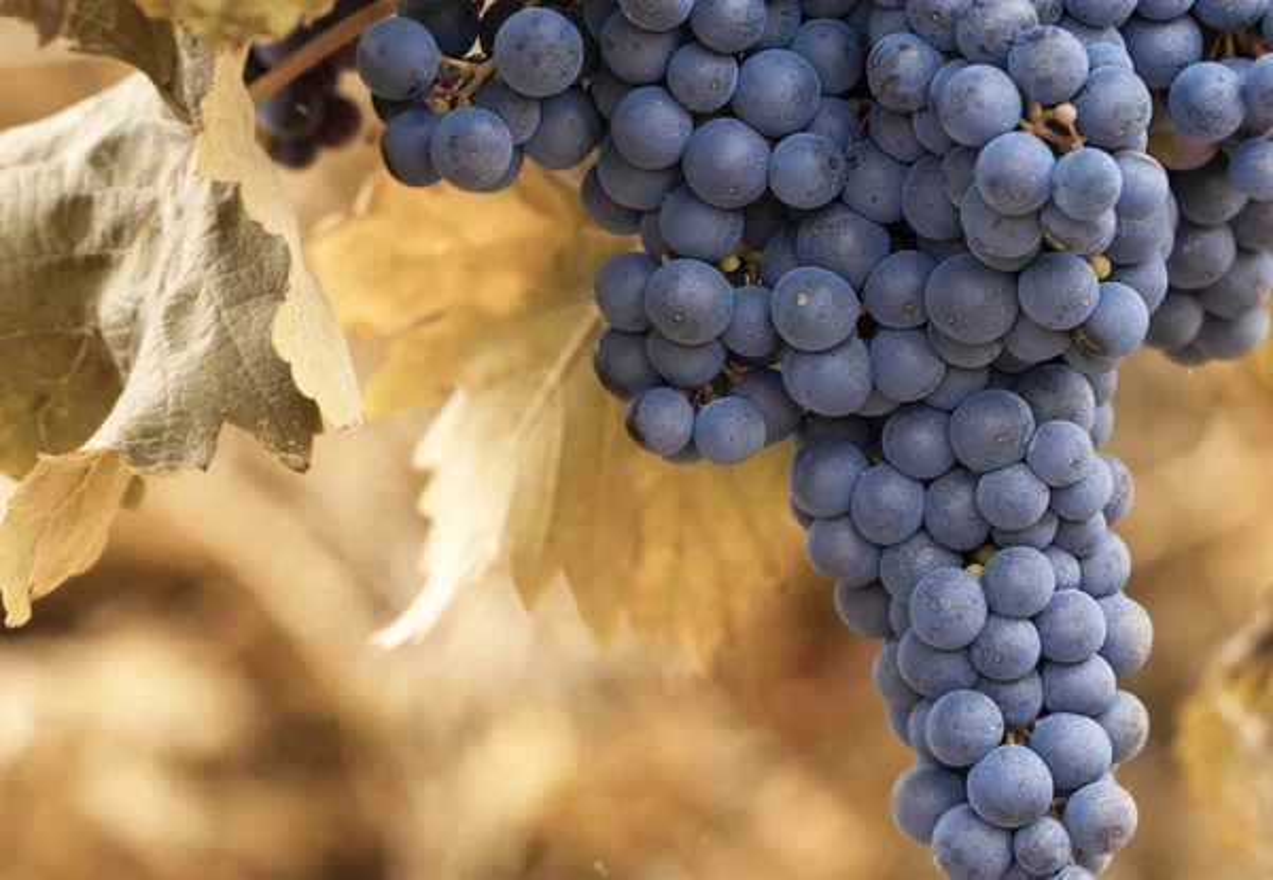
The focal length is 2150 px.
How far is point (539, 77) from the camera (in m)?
0.313
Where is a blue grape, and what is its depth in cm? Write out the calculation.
Pixel: (830, 378)
Edges: (783, 380), (868, 374)
Size in pixels = √((868 − 783)² + (380 − 374)²) = 85 px
Actual size ≈ 1.3 cm
Distance = focal length × actual size / size in pixels = 2150 × 1.3 / 85 = 32.9 cm
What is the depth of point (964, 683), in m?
0.320
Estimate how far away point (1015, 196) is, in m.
0.293
